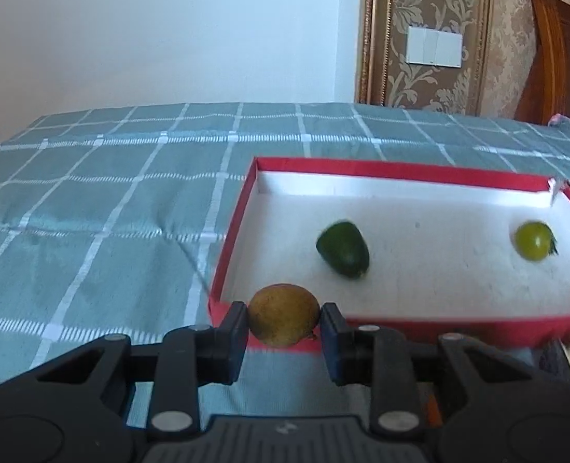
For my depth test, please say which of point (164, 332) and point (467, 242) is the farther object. Checking point (164, 332) against point (467, 242), the farther from the camera turns out to be point (467, 242).
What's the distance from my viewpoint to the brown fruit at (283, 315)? Measured from the camera, the brown fruit at (283, 315) is 141 millimetres away.
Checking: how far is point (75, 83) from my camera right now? Point (75, 83) sits 695 millimetres from the camera.
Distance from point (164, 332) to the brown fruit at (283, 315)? Going straight from the brown fruit at (283, 315) to point (164, 332) covers 103 millimetres.
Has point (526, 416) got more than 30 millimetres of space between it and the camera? Yes.
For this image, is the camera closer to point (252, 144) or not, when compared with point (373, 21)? Yes.
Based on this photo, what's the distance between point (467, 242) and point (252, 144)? The straight-line distance between point (467, 242) and point (252, 144) is 274 millimetres.
